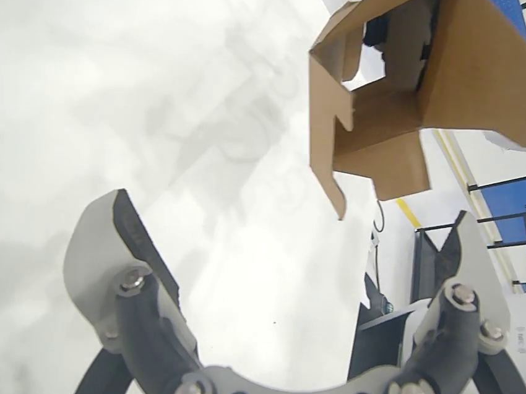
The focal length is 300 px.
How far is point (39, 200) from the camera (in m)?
0.184
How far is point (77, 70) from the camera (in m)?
0.217
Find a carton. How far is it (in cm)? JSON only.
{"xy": [479, 74], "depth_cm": 13.3}
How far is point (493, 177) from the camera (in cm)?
347.1
